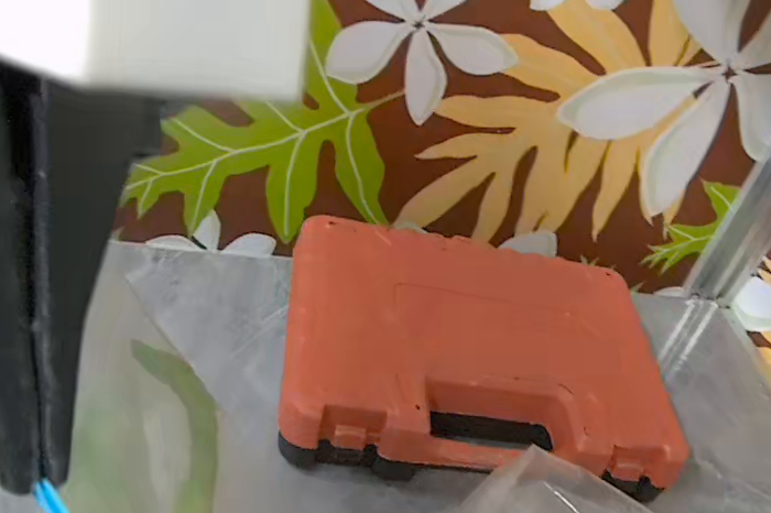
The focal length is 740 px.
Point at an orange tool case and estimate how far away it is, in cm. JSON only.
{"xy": [459, 346], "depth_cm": 49.6}
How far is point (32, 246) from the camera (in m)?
0.14
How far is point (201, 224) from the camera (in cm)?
62.2
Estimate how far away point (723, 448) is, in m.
0.59
